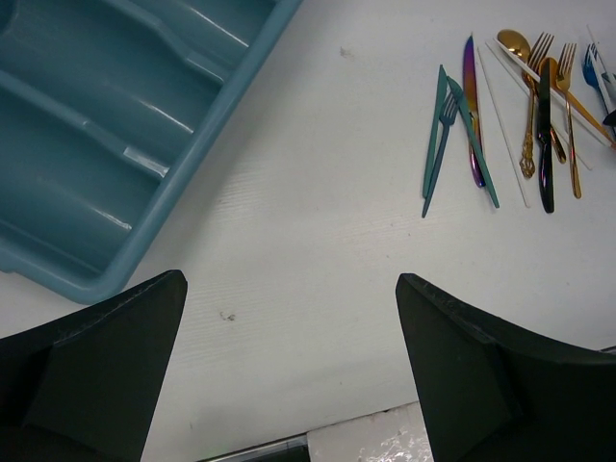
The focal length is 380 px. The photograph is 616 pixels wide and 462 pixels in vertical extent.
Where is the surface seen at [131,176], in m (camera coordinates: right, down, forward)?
(-0.175, -0.061, 0.378)

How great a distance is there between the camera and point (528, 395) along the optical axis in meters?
0.063

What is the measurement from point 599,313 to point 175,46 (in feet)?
1.991

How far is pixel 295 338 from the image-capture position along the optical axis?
41.8 centimetres

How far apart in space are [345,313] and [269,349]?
0.308ft

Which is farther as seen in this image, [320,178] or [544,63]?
[544,63]

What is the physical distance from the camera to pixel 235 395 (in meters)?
0.398

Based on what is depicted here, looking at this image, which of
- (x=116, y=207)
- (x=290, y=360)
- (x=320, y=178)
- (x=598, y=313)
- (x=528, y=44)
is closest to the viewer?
(x=116, y=207)

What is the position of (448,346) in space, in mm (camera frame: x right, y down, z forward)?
(38, 29, 98)

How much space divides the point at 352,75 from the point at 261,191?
19.1cm

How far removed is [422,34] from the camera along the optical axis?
498mm

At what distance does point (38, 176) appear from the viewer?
14.88 inches

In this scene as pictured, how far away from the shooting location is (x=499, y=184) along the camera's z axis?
49.1 cm

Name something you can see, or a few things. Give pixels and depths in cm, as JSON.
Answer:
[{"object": "black utensil", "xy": [546, 143], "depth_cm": 50.7}]

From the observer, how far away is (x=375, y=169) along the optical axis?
46.1 centimetres

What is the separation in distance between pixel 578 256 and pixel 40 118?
0.647 meters

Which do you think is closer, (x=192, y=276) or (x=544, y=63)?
(x=192, y=276)

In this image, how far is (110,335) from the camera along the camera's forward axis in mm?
95
